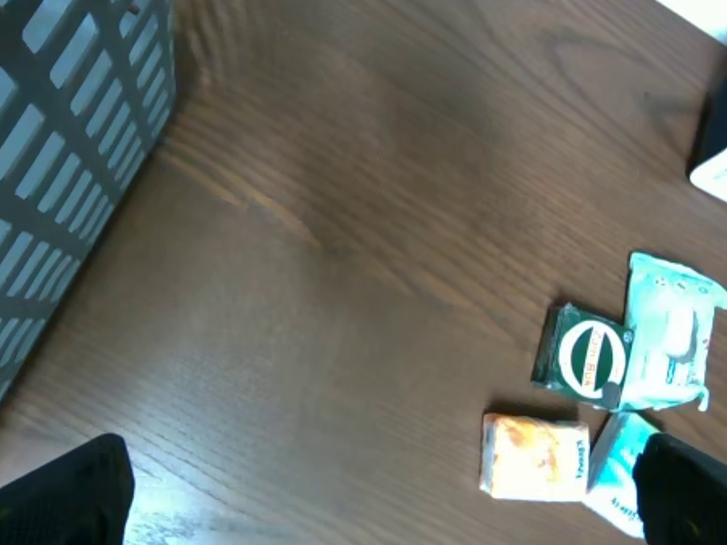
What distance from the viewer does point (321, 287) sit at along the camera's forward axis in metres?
0.368

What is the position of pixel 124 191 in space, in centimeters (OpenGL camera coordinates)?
(-15.7, 5.4, -35.0)

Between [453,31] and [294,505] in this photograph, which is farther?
[453,31]

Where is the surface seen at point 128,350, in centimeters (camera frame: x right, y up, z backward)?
(-15.0, -5.0, -33.8)

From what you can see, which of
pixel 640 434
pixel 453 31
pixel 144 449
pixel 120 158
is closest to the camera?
pixel 120 158

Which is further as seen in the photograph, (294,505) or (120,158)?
(294,505)

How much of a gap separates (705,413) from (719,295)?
3.82 inches

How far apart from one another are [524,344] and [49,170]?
320 millimetres

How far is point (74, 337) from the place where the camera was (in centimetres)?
33.3

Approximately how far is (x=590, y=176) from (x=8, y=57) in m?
0.397

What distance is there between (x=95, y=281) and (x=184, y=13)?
200 mm

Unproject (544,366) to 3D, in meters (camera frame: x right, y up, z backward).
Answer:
(0.135, -0.070, -0.384)

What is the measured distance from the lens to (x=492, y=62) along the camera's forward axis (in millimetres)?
424

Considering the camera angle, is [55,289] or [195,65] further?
[195,65]

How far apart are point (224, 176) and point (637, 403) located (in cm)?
34.3

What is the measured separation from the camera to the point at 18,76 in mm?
169

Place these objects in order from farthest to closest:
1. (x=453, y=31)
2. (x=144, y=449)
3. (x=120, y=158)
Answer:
(x=453, y=31), (x=144, y=449), (x=120, y=158)

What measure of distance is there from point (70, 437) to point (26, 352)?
60 millimetres

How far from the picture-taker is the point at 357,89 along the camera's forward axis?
1.302ft

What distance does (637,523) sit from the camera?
360 millimetres

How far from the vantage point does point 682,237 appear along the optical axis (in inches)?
17.14

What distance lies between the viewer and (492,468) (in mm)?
347

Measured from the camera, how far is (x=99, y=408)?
329mm
